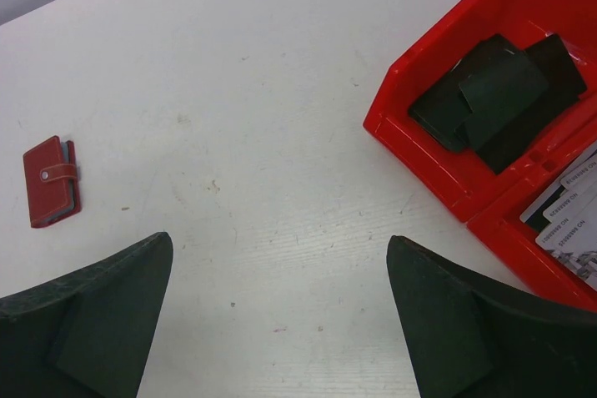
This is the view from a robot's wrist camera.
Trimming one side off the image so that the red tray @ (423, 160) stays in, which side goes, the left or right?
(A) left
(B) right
(A)
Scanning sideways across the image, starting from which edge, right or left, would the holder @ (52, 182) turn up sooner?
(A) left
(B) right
(A)
